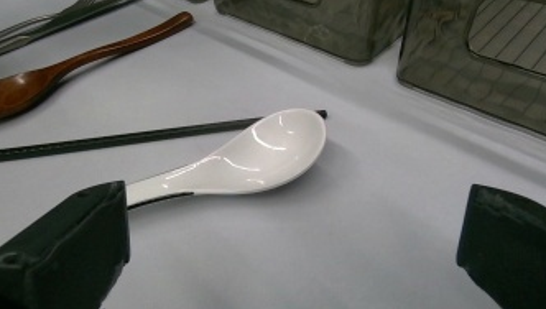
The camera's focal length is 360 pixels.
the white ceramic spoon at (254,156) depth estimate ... 0.171 metres
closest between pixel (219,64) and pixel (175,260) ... pixel (175,260)
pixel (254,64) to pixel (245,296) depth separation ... 0.109 metres
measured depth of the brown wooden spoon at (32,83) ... 0.233 metres
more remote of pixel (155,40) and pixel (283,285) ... pixel (155,40)
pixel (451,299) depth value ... 0.129 metres
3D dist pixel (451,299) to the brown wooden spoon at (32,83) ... 0.269 metres
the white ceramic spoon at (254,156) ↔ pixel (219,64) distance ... 0.105 metres
